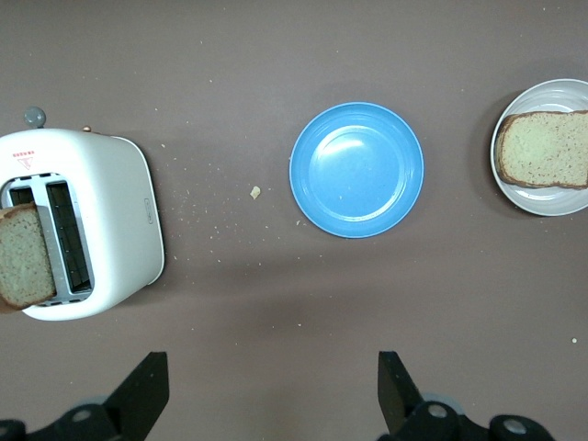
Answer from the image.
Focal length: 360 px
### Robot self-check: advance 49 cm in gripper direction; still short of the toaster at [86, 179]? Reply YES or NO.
NO

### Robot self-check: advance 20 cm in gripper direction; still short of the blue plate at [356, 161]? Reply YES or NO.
YES

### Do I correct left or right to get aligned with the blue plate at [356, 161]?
Right

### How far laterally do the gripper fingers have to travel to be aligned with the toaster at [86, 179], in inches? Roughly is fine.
9 in left

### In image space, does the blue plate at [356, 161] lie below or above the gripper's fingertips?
Above

